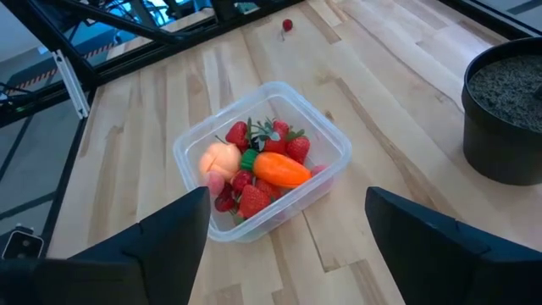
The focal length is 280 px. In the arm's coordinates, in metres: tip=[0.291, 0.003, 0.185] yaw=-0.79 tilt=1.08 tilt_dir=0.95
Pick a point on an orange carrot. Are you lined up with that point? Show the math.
Orange carrot: at (279, 168)
Going straight down, the gripper lands at: (344, 302)
Error right in the picture ≈ -0.048 m
Error up in the picture ≈ 0.135 m
Picture right, in the arm's axes = (cos(yaw), sin(yaw)) = (cos(-0.79), sin(-0.79)) = (0.704, -0.710)
Picture up, in the arm's axes = (-sin(yaw), cos(yaw)) = (0.710, 0.704)
Move = error right · picture right + error up · picture up = -0.048 · (0.704, -0.710) + 0.135 · (0.710, 0.704) = (0.062, 0.129) m
Target = tip + move = (0.291, 0.003) + (0.062, 0.129) = (0.353, 0.132) m
Length of the move = √(0.062² + 0.129²) = 0.143 m
Lined up (within 0.02 m)? 0.143 ≥ 0.02, so no
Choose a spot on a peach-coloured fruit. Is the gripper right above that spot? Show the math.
Peach-coloured fruit: at (218, 158)
Going straight down, the gripper lands at: (344, 302)
Error right in the picture ≈ -0.123 m
Error up in the picture ≈ 0.157 m
Picture right, in the arm's axes = (cos(yaw), sin(yaw)) = (cos(-0.79), sin(-0.79)) = (0.704, -0.710)
Picture up, in the arm's axes = (-sin(yaw), cos(yaw)) = (0.710, 0.704)
Move = error right · picture right + error up · picture up = -0.123 · (0.704, -0.710) + 0.157 · (0.710, 0.704) = (0.025, 0.198) m
Target = tip + move = (0.291, 0.003) + (0.025, 0.198) = (0.316, 0.201) m
Length of the move = √(0.025² + 0.198²) = 0.200 m
Lined up (within 0.02 m)? 0.200 ≥ 0.02, so no
